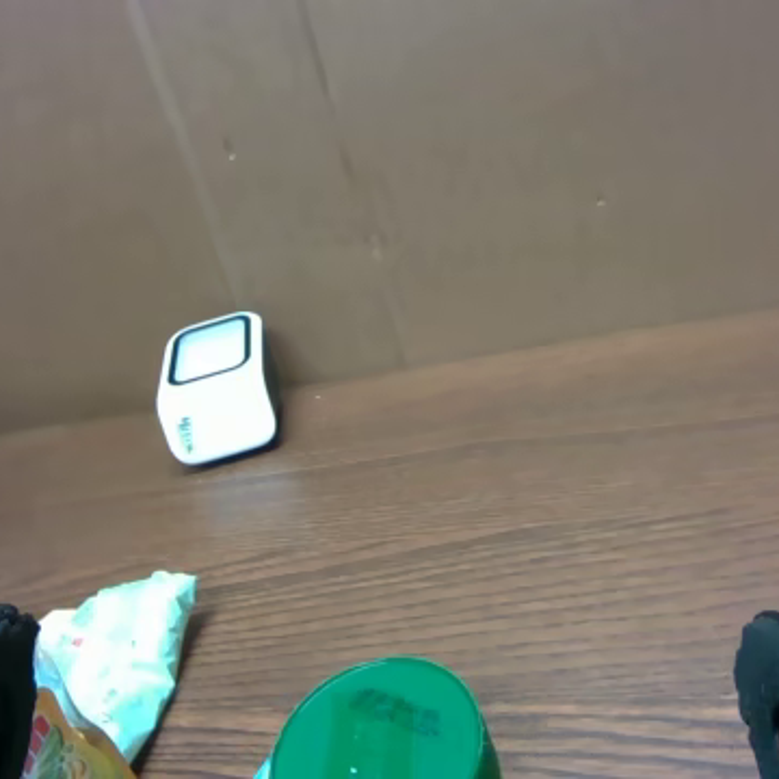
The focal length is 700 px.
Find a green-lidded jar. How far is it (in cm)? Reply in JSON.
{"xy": [388, 723], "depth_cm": 20.9}
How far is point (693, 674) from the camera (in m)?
0.291
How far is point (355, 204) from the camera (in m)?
0.602
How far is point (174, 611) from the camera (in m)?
0.377
